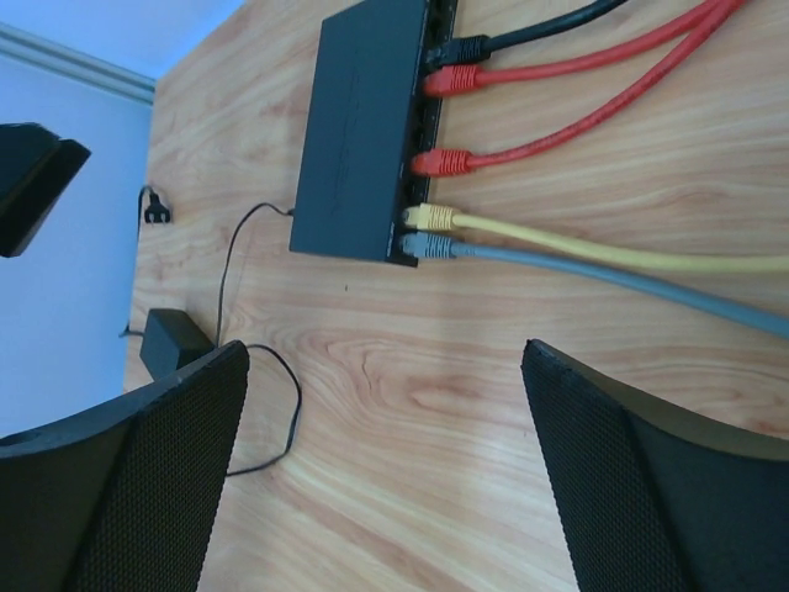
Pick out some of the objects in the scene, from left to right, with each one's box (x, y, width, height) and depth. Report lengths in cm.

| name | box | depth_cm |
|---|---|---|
| black power adapter | [141, 310, 74, 70] | 44.2 |
| black power plug | [144, 187, 29, 37] | 56.7 |
| black power adapter | [290, 0, 167, 265] | 27.5 |
| yellow ethernet cable | [404, 205, 385, 69] | 24.8 |
| red ethernet cable | [412, 0, 335, 178] | 24.8 |
| red ethernet cable | [424, 0, 296, 97] | 24.3 |

